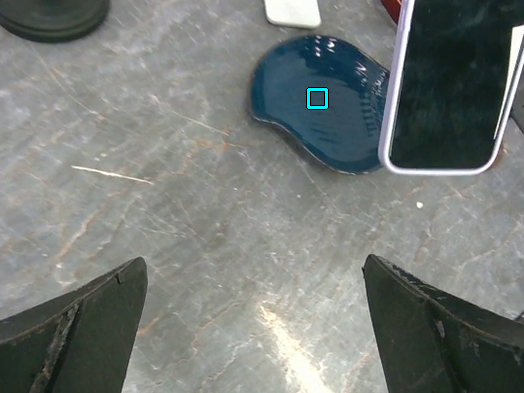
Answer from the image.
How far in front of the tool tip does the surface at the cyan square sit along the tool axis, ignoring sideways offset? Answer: 27.2cm from the fingertips.
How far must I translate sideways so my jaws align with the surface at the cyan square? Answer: 6.4cm right to line up with the surface at the cyan square.
